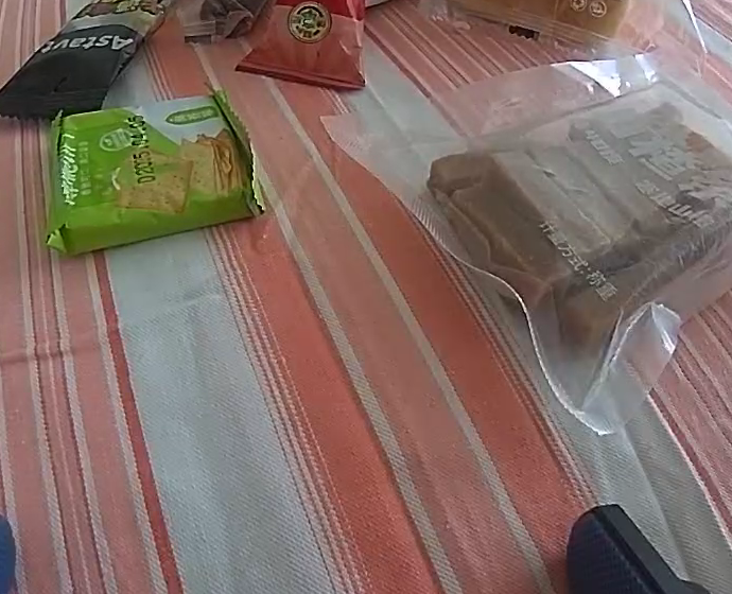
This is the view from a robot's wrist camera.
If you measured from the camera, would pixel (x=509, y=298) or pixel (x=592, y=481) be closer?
Pixel (x=592, y=481)
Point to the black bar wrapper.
(x=108, y=41)
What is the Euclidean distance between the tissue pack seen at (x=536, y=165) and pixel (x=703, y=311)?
Not in frame
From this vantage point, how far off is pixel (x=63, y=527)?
About 10.8 cm
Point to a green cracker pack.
(x=151, y=179)
